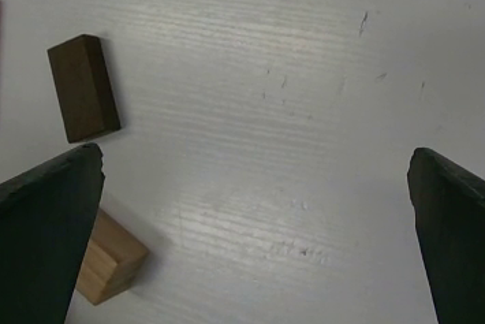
Q1. From the camera's perspective, should a hand pushing the dark block located at (84, 86) sideways toward the gripper start on its right or left side?
A1. left

Q2. If the camera image were accidentally flipped horizontally once, which side of the gripper would the dark block located at (84, 86) be on, left or right?
A2. right

